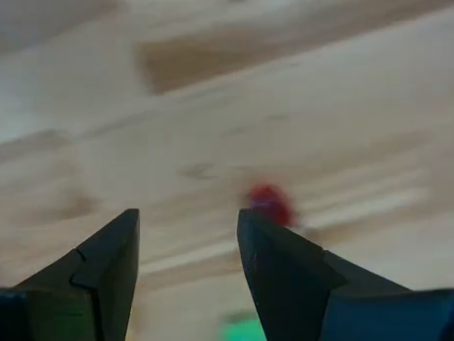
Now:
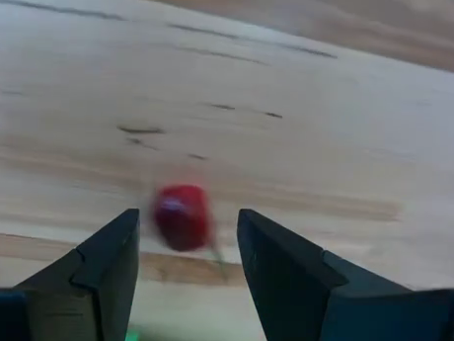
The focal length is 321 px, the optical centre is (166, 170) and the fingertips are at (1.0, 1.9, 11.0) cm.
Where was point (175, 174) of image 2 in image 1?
[240, 184]
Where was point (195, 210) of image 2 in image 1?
[271, 201]
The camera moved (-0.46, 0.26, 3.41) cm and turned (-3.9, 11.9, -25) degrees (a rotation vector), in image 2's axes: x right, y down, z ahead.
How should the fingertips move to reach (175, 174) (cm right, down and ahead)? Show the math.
In image 1: (240, 184)
Lens distortion: small
Corrected for the turn = (240, 184) rotated by (3.9, -11.9, 25) degrees = (166, 178)
Parallax in x = 166 − 175 = -9 px, too small to triangulate
Depth ≈ 11.0 cm
Right of the camera = (x − centre x) × depth ÷ focal length = (175 − 166) × 11.0 ÷ 321 = 0.3 cm
Down from the camera = (y − centre y) × depth ÷ focal length = (174 − 170) × 11.0 ÷ 321 = 0.1 cm
Offset = (right, down, depth) − fingertips = (0.3, 0.1, 11.0) − (1.0, 1.9, 11.0) = (-0.7, -1.8, 0.0) cm
Would the fingertips close on that exact spot? maybe
